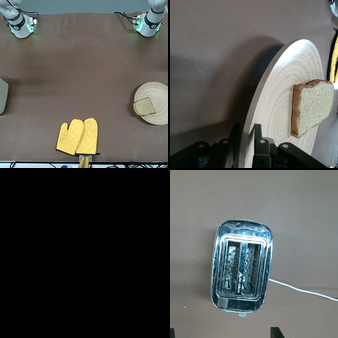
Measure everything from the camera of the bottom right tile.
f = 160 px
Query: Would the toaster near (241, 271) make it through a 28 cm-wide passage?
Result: yes
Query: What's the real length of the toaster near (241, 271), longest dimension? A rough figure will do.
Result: 24 cm
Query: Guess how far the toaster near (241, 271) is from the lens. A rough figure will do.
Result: 43 cm
